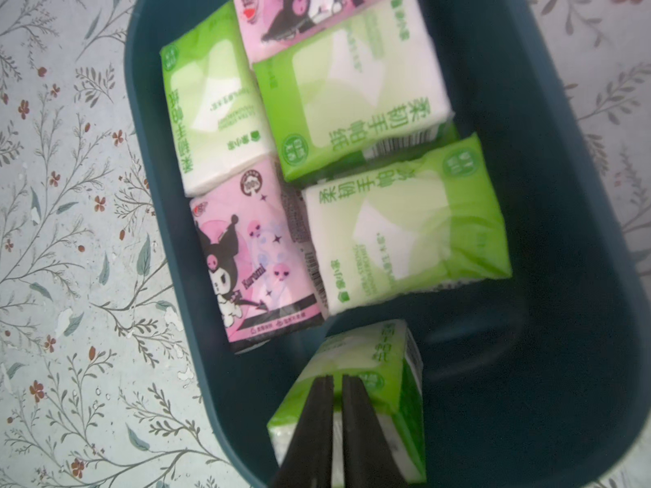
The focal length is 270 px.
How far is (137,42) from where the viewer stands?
0.14 m

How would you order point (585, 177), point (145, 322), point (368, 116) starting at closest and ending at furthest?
point (585, 177), point (368, 116), point (145, 322)

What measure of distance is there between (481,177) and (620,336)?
0.06m

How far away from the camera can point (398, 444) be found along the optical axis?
79mm

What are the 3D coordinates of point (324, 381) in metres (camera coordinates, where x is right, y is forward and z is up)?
(0.000, 0.082, -0.038)

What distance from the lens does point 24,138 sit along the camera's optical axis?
273mm

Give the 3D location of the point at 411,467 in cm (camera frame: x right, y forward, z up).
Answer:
(2.6, 8.3, -6.3)

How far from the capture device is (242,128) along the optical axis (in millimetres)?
124

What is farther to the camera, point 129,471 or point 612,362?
point 129,471

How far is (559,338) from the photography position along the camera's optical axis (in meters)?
0.11

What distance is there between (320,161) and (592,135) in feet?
0.45

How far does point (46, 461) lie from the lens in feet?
0.86

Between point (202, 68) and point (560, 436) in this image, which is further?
point (202, 68)

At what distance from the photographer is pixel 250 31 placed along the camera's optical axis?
124 millimetres

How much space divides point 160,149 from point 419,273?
5.27 inches

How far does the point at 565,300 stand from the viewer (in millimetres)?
106

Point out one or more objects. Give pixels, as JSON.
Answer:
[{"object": "green pack", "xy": [372, 355]}]

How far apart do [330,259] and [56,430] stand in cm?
32.3
